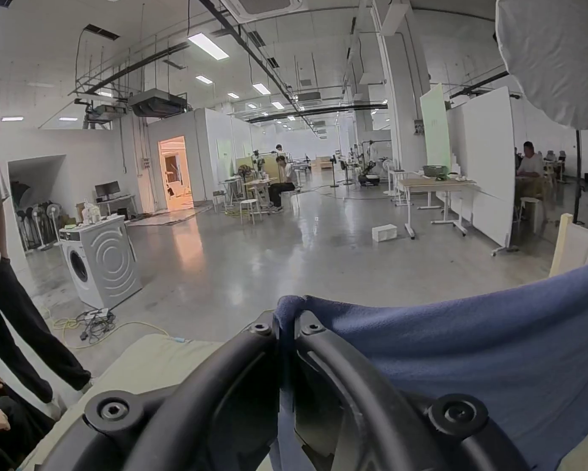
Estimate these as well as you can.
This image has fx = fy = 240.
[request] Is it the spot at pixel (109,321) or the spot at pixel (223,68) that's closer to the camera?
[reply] spot at pixel (109,321)
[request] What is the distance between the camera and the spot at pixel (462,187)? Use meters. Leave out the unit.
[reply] 2.68
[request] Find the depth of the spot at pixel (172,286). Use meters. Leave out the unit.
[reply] 2.47
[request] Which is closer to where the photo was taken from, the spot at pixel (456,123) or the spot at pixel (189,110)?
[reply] spot at pixel (456,123)
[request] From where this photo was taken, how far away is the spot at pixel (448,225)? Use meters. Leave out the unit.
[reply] 3.22
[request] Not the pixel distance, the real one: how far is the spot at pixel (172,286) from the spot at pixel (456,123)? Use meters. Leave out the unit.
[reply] 4.50
